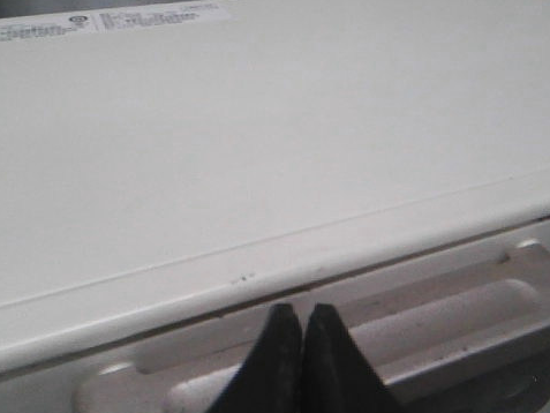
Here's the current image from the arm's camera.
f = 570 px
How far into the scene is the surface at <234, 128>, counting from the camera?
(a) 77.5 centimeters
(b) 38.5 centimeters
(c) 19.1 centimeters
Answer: (c)
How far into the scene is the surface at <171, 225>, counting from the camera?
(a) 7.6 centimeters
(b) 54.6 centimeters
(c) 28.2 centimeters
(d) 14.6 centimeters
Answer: (d)
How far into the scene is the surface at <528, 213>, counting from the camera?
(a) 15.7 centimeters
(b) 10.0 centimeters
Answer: (a)
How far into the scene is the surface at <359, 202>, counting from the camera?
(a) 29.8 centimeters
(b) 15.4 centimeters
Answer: (b)
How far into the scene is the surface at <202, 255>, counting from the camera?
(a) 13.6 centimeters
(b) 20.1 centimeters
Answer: (a)
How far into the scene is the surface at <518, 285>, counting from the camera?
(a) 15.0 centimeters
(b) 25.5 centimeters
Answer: (a)
